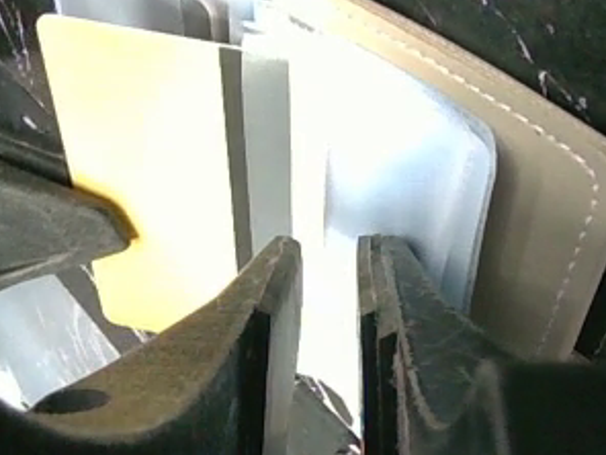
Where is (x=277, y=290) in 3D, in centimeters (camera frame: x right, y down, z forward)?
(-0.3, 0.8, 11.4)

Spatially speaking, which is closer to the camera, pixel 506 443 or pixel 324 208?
pixel 506 443

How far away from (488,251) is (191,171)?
0.064m

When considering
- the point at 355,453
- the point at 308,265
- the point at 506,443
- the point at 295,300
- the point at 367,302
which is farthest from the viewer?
the point at 355,453

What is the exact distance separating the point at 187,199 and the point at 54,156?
3.2cm

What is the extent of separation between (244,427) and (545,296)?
6.2 cm

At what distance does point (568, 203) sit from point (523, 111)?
1.5 cm

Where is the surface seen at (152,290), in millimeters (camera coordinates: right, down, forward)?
(-34, 14, 191)

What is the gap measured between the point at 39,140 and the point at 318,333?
0.074 m

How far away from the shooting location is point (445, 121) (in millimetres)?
120

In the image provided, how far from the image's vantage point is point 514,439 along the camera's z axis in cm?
3.2

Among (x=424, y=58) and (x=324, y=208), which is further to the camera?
(x=324, y=208)

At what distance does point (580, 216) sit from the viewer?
11.0 cm

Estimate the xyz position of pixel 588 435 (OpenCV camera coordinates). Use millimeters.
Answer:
(11, 8, 32)

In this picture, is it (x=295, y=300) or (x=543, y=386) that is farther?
(x=295, y=300)

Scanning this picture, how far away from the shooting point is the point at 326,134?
142 mm

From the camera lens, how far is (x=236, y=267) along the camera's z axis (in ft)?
0.585

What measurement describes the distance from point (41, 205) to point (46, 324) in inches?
14.24

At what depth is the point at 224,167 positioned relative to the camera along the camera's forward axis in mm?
160

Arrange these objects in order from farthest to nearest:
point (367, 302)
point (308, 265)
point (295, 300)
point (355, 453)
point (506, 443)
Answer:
point (355, 453)
point (308, 265)
point (295, 300)
point (367, 302)
point (506, 443)

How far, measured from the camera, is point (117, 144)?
165 mm

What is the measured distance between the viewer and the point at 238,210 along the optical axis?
0.167 metres

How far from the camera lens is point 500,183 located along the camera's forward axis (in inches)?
4.69
